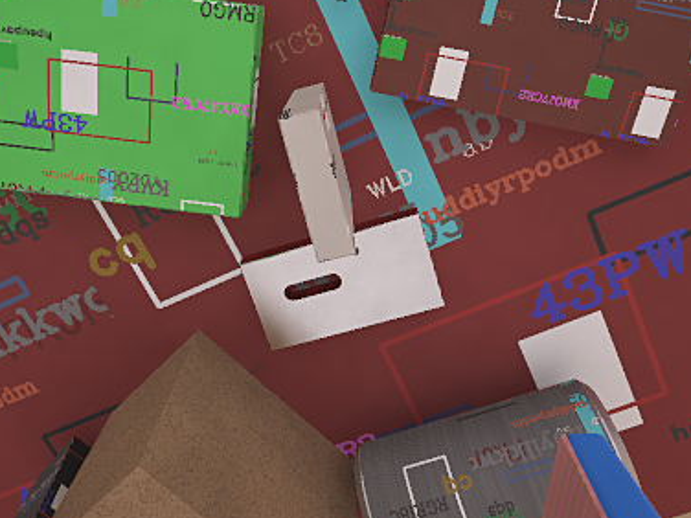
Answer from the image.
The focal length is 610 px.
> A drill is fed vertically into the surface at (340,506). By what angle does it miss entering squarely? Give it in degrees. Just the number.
90
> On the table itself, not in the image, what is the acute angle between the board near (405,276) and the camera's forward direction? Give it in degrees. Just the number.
75
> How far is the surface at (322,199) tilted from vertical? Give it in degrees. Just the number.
90
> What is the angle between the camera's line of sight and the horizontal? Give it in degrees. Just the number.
68
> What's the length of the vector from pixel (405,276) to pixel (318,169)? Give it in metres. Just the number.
0.111
